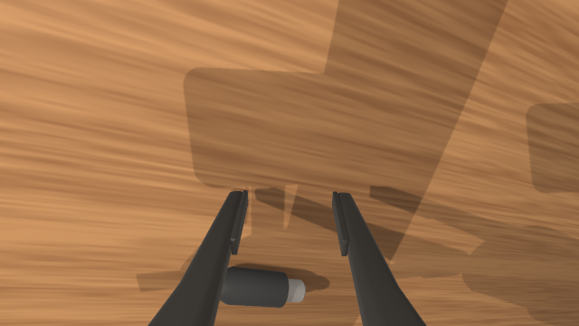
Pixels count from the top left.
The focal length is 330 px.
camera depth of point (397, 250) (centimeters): 21.2
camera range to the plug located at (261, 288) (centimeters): 17.1
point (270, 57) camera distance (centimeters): 12.9
